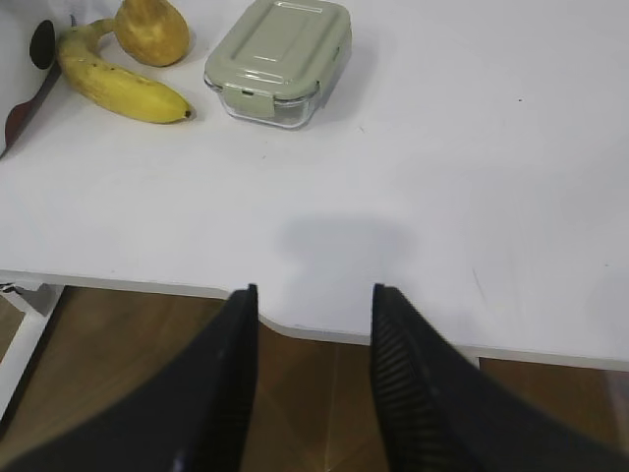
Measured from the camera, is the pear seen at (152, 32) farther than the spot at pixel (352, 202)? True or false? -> true
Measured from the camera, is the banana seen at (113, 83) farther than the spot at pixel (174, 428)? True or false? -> true
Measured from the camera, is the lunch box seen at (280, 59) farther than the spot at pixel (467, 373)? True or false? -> true
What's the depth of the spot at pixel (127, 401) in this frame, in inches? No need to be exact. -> 3 in or so.
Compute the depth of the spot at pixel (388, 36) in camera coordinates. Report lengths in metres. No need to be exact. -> About 0.53 m.
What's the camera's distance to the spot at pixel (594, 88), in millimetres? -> I'd estimate 470 mm.
